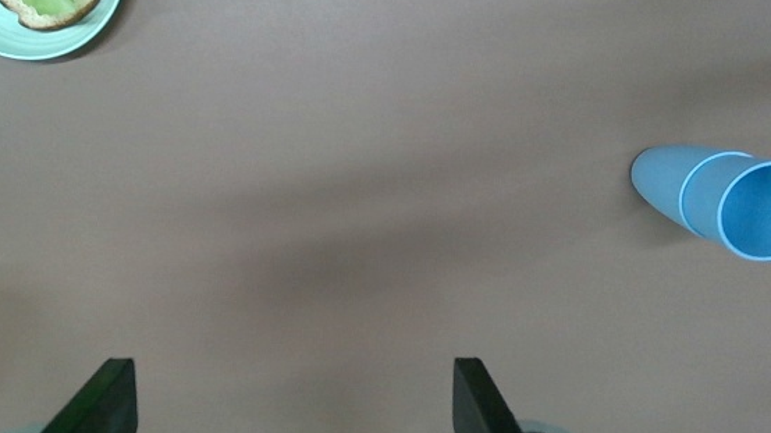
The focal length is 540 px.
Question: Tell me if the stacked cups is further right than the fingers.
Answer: yes

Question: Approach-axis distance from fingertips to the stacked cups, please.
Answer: The stacked cups: 26.1 centimetres.

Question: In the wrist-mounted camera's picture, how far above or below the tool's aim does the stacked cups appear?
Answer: 1.5 centimetres up.

